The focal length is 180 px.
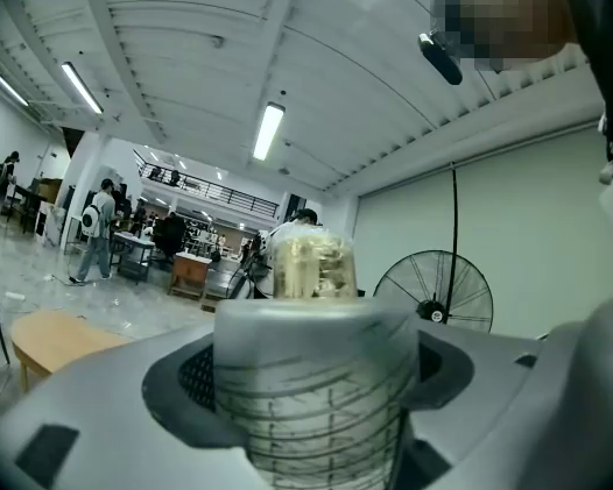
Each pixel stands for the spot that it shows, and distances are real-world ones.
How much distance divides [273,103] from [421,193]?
6.728ft

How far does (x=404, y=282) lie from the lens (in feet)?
3.39

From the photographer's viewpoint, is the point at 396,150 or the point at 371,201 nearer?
the point at 396,150

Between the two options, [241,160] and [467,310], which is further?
[241,160]

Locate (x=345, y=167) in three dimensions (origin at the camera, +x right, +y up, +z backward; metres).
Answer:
(0.682, 1.364, -2.849)

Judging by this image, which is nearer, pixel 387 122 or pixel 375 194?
pixel 387 122

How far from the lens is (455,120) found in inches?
49.22

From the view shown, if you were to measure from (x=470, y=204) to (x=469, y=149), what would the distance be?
590mm

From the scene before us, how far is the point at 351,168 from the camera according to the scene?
9.293ft

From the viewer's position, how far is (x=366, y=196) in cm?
302.8

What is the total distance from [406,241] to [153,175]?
253.68 inches

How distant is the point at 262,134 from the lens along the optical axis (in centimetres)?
187.3

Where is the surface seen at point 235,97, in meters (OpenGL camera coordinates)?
(-0.896, 1.807, -1.668)

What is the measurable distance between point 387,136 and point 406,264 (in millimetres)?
1786

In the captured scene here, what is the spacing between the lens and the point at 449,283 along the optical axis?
88.9 cm

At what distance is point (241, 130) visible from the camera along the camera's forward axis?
233.7 cm

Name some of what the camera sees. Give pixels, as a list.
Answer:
- container (310, 418)

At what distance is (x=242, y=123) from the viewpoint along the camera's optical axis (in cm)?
217.4
